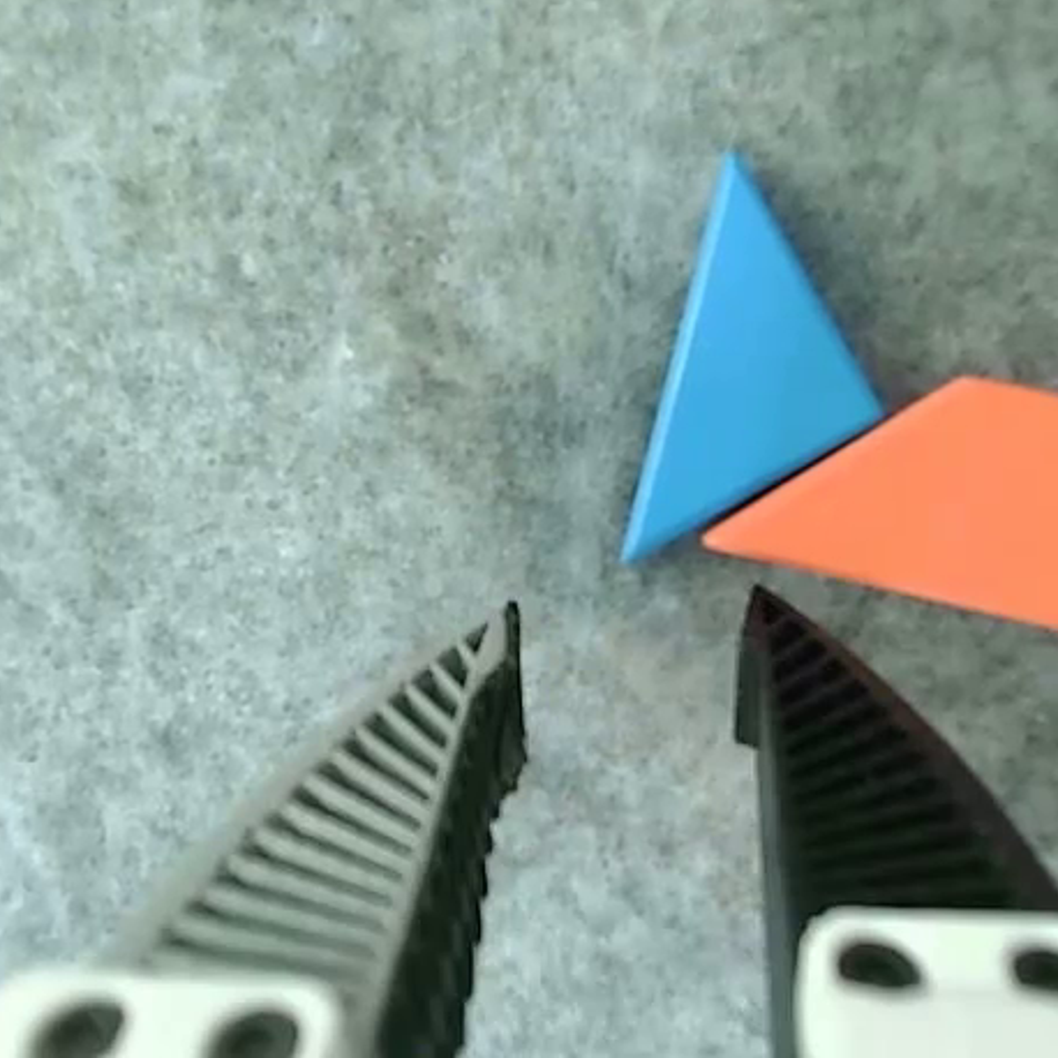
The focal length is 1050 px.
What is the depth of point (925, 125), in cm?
11.5
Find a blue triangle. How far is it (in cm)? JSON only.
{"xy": [749, 380], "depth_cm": 11.4}
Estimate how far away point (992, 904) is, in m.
0.08
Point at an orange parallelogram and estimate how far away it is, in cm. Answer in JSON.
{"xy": [1049, 504], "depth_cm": 11.2}
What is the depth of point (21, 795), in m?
0.14
